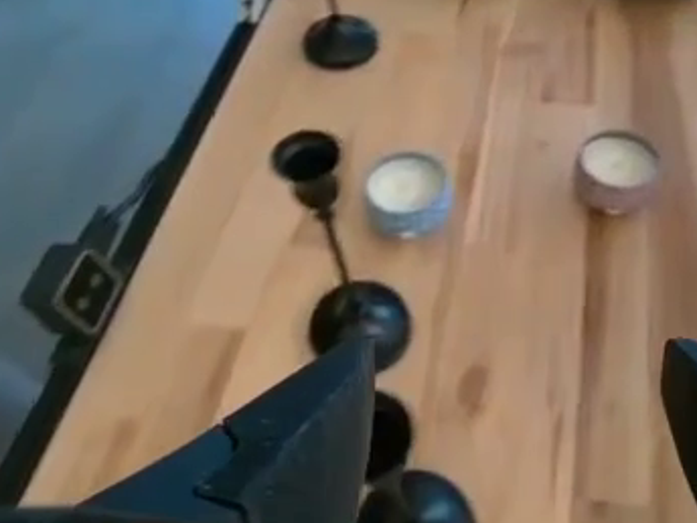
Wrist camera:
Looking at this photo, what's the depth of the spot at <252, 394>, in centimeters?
43.9 centimeters
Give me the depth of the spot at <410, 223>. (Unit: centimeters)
46.1 centimeters
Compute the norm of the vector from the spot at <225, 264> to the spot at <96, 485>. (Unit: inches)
6.4 inches
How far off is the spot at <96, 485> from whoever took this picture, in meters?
0.424 meters
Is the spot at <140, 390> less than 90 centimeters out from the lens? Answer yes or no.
Yes
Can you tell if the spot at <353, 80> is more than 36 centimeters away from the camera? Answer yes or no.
Yes
